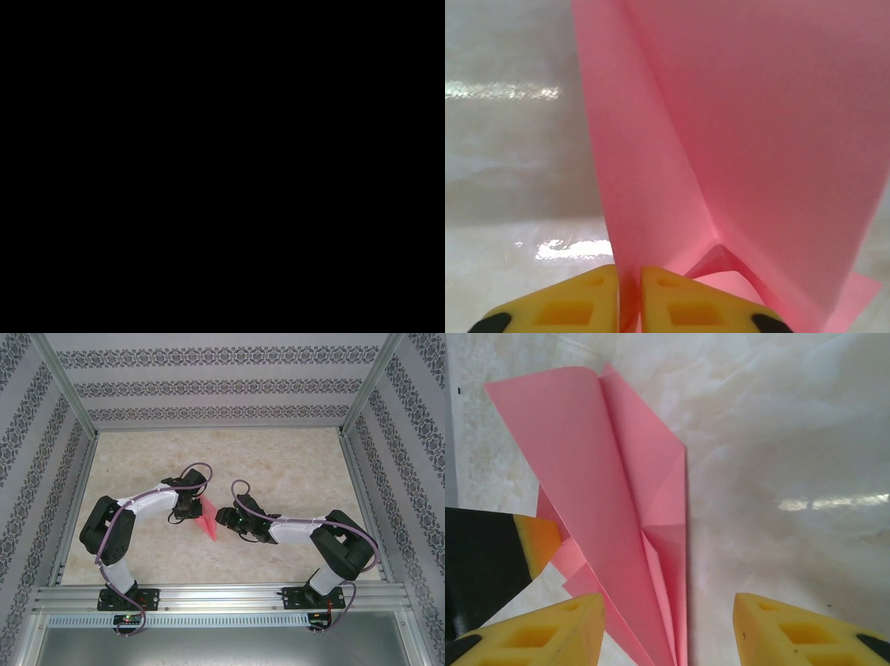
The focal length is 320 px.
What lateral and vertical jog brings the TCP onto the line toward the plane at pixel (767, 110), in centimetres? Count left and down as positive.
[-4.5, -4.0]
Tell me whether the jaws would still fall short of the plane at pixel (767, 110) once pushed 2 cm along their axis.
yes
